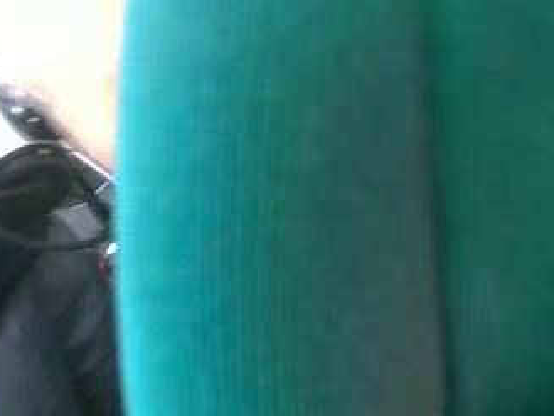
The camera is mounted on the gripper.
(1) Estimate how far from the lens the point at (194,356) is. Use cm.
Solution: 5.2 cm
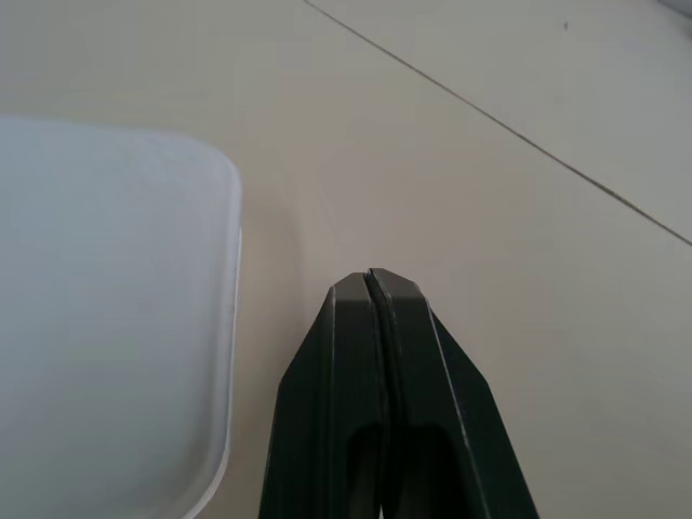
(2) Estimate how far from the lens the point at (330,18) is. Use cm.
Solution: 24.0 cm
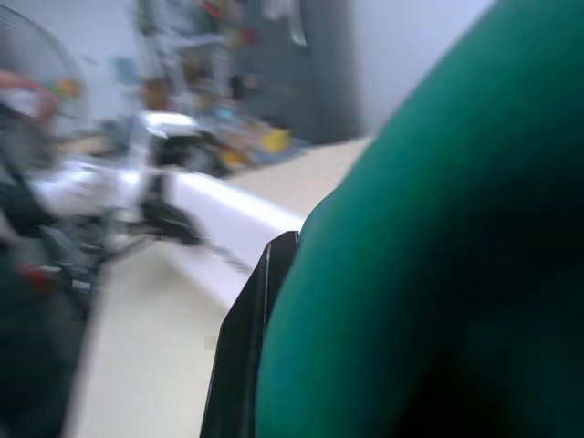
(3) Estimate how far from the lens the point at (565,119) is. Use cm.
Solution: 4.4 cm
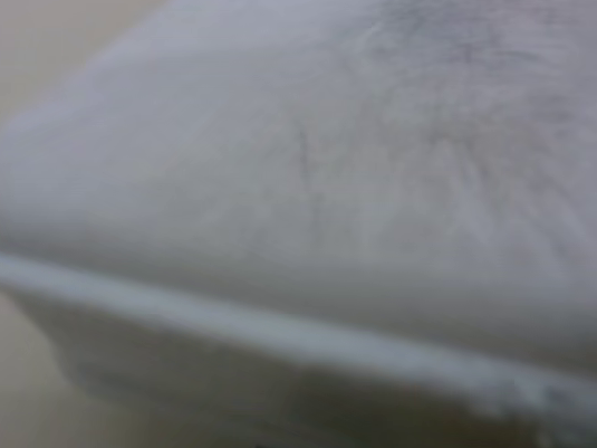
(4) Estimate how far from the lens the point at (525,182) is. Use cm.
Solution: 8.7 cm
